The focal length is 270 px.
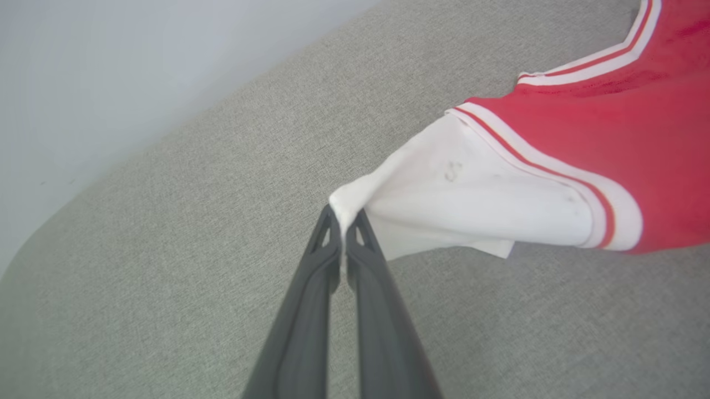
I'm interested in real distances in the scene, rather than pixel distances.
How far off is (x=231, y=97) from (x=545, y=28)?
0.304 metres

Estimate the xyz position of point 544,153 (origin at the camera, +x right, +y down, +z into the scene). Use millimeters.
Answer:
(105, -21, 145)

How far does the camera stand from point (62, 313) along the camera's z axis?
22.3 centimetres

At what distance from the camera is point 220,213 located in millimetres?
220

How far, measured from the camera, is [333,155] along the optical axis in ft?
0.710

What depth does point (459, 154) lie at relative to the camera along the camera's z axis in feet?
0.485

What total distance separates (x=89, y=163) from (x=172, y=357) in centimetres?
42.7

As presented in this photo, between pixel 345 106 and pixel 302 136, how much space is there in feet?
0.149

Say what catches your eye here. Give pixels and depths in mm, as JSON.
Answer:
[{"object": "pale wall", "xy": [110, 67], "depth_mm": 346}]

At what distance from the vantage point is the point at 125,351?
0.634 feet

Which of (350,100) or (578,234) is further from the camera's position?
(350,100)

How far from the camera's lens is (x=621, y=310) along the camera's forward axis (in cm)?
14.1

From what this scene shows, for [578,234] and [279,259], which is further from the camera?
[279,259]

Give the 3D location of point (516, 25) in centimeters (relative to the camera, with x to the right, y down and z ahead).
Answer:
(14.5, -14.7, 23.2)

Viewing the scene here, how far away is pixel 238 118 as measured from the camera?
0.878 ft

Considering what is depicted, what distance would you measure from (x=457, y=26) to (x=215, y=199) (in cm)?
26.8

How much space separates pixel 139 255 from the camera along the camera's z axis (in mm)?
224

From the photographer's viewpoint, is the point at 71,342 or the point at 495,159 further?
the point at 71,342
